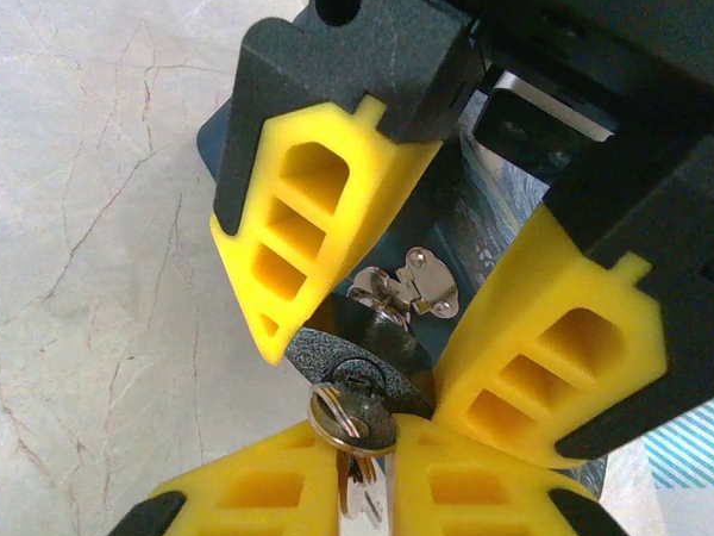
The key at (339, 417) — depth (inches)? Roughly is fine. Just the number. 3
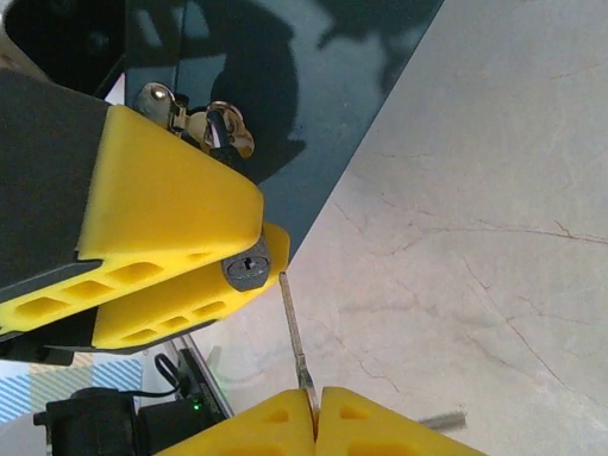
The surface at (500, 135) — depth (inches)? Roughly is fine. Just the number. 7
